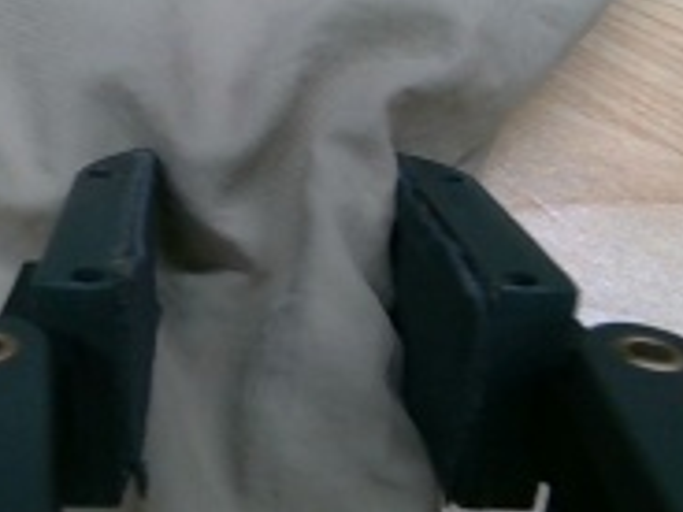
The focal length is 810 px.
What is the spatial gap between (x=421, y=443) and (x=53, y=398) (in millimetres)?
43

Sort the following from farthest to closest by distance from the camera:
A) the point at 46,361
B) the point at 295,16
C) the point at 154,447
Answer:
the point at 295,16 → the point at 154,447 → the point at 46,361

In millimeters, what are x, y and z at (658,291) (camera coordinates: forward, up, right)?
(124, -5, 44)

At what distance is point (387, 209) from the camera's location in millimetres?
99

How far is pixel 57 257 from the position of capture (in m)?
0.075

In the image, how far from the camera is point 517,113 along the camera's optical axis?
0.121 m

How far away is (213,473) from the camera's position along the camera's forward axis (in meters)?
0.089

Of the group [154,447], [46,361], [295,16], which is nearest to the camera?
[46,361]

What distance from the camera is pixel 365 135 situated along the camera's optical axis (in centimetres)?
10.3

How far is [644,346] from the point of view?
0.078 metres

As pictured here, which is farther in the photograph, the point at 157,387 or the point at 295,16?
the point at 295,16

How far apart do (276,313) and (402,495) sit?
0.078 ft

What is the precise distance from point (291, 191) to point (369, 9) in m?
0.031

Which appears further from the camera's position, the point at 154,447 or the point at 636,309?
the point at 636,309

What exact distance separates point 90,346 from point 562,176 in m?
0.082

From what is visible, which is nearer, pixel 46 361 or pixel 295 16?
pixel 46 361

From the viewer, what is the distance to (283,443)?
8.9 centimetres

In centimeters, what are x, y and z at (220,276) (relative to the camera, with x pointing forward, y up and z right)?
(9.8, -0.2, -1.5)

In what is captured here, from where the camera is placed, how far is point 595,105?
5.32 inches

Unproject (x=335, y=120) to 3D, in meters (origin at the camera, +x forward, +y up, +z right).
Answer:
(0.104, 0.017, -0.001)

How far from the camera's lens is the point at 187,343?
9.4 cm

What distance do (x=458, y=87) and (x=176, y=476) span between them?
0.062m

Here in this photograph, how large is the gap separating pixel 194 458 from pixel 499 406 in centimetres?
3.3
